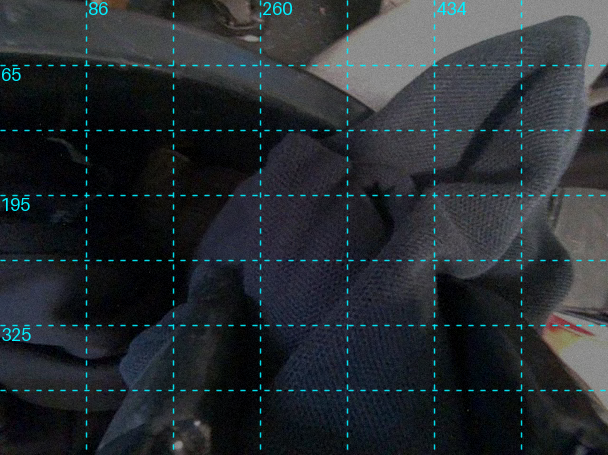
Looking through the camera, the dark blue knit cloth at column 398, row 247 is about 2.9 inches away.
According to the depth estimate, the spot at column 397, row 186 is 3.6 inches from the camera.
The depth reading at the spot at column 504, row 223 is 3.2 inches.
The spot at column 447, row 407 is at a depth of 2.8 inches.
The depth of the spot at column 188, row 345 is 2.5 inches.
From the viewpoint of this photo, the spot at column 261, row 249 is 3.2 inches away.
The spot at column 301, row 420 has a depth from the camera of 2.6 inches.
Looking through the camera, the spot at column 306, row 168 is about 3.3 inches away.
